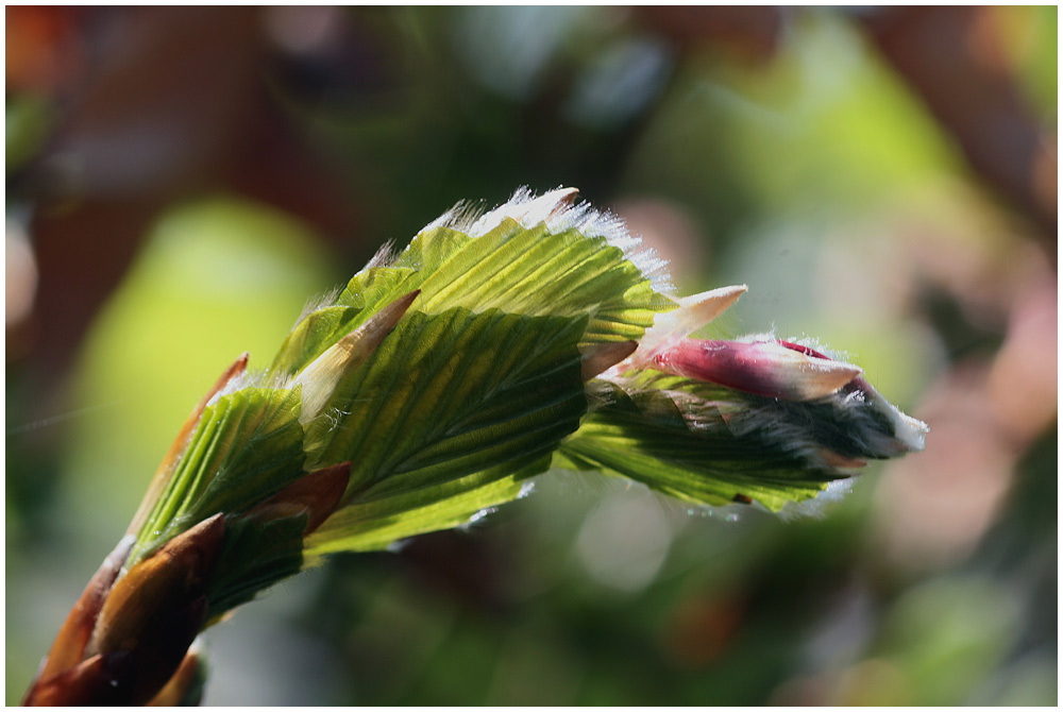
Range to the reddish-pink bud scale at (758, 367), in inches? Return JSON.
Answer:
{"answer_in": 2.6}
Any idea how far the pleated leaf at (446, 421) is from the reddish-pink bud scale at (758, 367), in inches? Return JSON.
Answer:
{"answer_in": 0.6}
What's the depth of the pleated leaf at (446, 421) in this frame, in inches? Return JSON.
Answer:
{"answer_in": 2.8}
